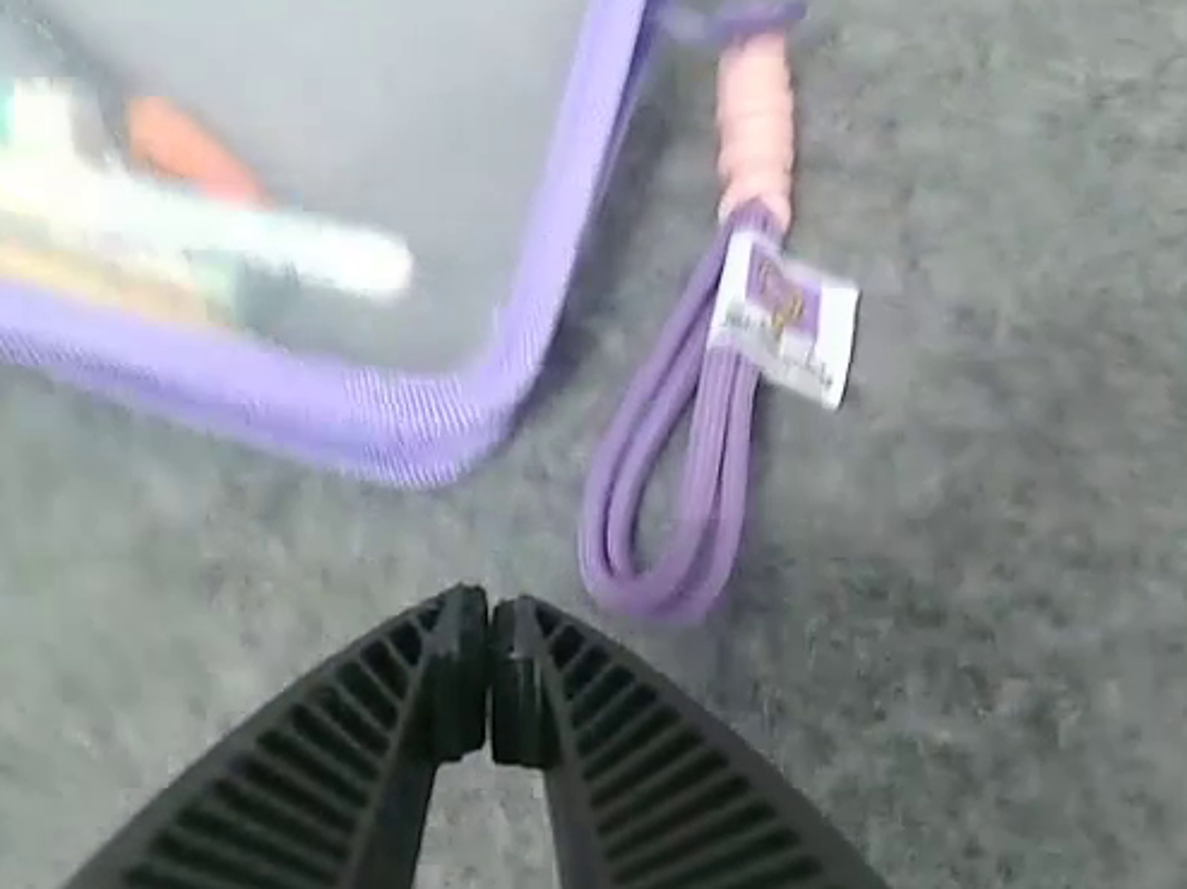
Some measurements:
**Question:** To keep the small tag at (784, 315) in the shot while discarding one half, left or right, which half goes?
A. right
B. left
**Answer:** B. left

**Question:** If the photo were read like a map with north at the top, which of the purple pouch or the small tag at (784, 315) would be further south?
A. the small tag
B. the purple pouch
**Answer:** A. the small tag

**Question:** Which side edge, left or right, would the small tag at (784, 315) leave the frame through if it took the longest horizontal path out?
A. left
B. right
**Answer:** A. left

